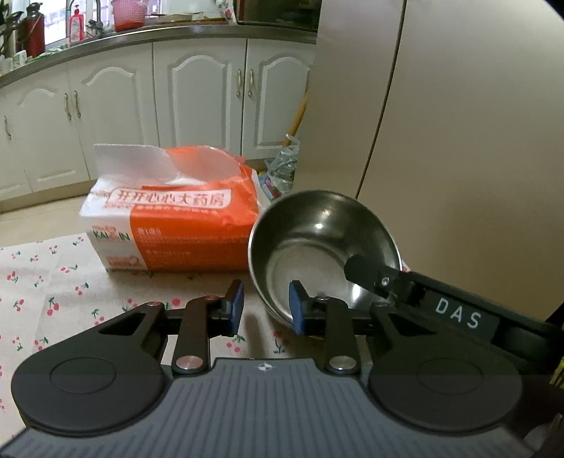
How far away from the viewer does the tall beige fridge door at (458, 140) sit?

Close to 11.0 in.

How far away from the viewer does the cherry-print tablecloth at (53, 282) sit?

Close to 5.4 in.

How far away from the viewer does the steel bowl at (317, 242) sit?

Close to 6.7 in.

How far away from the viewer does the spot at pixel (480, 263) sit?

Close to 10.4 in.

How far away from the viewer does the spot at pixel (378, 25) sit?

Close to 14.2 in.

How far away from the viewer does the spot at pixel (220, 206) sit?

Close to 5.4 in.

